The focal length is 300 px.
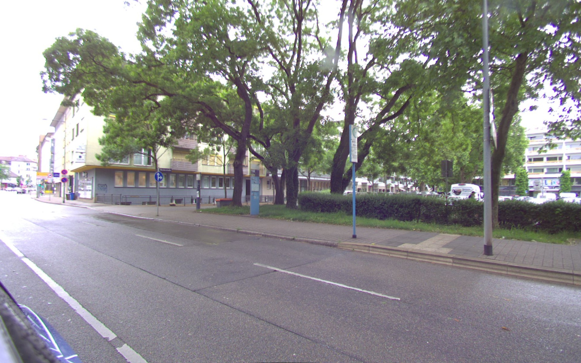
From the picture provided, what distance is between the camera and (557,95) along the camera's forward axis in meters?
12.6

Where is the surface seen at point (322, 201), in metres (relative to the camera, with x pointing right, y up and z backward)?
(1.98, -1.14, -16.46)

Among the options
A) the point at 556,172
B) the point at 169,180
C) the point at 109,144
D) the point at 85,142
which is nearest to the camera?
the point at 109,144

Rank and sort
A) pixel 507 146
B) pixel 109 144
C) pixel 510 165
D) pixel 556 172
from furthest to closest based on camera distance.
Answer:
1. pixel 556 172
2. pixel 510 165
3. pixel 507 146
4. pixel 109 144

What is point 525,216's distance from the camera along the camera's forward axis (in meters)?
11.0

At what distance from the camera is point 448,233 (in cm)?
989

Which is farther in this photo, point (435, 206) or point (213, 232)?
point (435, 206)

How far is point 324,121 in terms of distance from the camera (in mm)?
22214

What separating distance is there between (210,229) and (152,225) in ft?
9.70

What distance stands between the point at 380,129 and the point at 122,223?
582 inches

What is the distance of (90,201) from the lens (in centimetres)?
3314

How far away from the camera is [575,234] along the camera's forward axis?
9130 millimetres

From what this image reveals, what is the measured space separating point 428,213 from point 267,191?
40.6 metres

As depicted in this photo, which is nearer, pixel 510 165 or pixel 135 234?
pixel 135 234

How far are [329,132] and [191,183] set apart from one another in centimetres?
2460

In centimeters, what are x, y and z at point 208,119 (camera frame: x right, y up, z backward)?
(-577, 444, -2249)

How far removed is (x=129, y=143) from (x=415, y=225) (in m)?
22.5

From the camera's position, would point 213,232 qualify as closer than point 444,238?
No

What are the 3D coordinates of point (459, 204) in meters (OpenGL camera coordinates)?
(7.14, -0.95, -12.40)

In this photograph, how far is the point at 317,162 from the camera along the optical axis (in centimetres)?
3436

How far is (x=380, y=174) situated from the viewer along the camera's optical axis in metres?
22.9

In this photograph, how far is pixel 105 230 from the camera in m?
11.3

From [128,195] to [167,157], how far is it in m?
6.34
